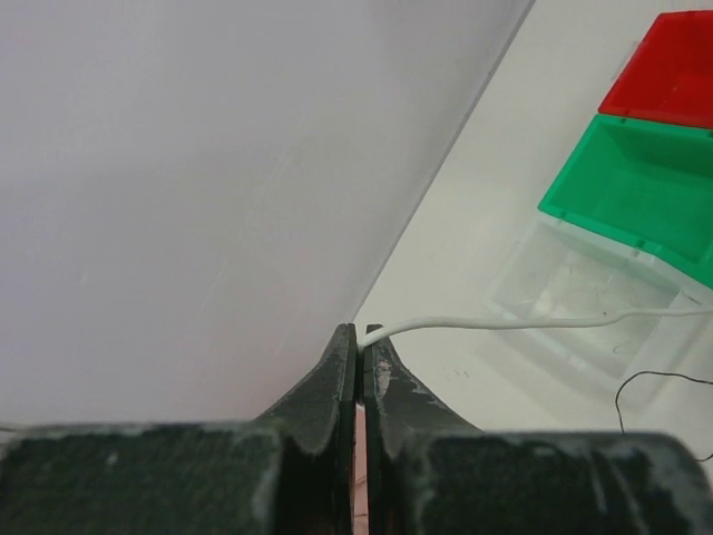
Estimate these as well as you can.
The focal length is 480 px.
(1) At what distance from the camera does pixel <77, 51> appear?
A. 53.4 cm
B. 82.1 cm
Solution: A.
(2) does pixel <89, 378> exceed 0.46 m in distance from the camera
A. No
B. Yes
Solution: B.
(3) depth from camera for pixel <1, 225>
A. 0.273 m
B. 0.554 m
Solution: B.
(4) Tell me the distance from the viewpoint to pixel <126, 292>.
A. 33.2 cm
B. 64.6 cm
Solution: B.
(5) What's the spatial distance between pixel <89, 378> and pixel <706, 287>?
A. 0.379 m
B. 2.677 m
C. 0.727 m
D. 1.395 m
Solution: C.
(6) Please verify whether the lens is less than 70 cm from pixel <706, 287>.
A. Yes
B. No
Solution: A.
